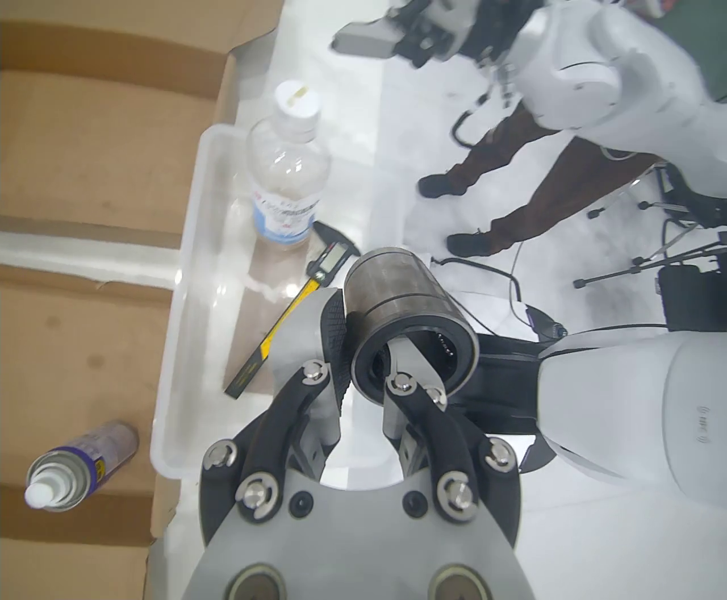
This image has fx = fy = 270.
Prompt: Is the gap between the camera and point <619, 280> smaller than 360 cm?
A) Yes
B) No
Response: A

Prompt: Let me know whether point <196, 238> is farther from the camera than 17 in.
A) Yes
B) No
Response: B

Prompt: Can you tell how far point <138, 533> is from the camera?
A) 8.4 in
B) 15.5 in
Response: A

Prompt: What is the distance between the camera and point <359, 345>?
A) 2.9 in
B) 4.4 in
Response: B

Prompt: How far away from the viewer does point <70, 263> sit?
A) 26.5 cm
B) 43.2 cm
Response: A

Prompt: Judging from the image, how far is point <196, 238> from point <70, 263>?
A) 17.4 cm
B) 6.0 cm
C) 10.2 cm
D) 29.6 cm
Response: A

